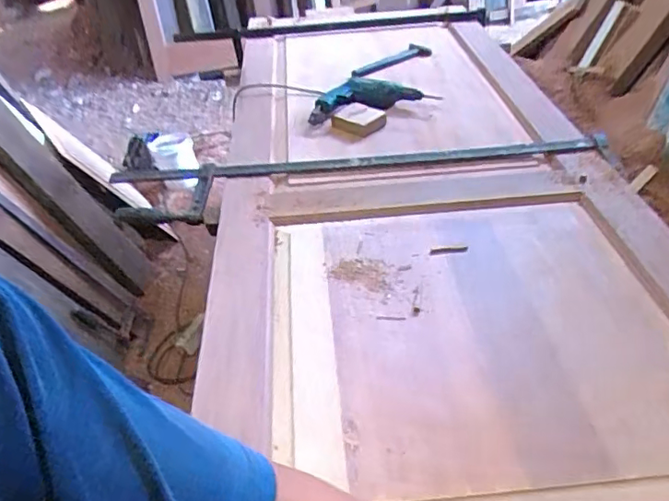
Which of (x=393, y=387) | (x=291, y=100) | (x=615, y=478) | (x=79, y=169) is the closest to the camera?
(x=615, y=478)

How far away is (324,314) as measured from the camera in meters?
0.88

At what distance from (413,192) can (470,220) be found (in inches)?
7.78

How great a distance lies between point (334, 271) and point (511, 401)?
1.214 feet

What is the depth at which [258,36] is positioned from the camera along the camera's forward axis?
1.99 metres

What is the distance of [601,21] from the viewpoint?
168.4 cm

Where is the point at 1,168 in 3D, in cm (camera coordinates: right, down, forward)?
(-98.2, -24.3, 164.5)

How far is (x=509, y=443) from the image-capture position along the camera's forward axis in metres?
0.69

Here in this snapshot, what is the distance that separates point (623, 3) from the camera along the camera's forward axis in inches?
62.12

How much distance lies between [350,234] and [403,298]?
19.9 centimetres

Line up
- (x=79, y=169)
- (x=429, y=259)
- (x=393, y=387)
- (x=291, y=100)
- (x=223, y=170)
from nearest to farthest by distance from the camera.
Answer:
(x=393, y=387), (x=429, y=259), (x=223, y=170), (x=291, y=100), (x=79, y=169)

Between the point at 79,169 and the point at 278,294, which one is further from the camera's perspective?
the point at 79,169

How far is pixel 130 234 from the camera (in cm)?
229.4

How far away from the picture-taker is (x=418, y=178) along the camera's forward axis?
1.22m

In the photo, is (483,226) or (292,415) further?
(483,226)

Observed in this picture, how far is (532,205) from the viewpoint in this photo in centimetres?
111.1

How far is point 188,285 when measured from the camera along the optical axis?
7.086 feet

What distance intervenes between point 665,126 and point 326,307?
1123mm

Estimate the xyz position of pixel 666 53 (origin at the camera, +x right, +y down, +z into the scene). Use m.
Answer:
(0.945, -0.560, 1.588)

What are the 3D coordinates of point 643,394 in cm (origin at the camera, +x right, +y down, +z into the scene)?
(40.0, 18.7, 72.2)

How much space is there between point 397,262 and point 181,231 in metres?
1.50

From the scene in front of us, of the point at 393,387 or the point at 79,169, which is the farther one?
the point at 79,169

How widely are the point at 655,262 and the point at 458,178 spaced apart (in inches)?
16.96
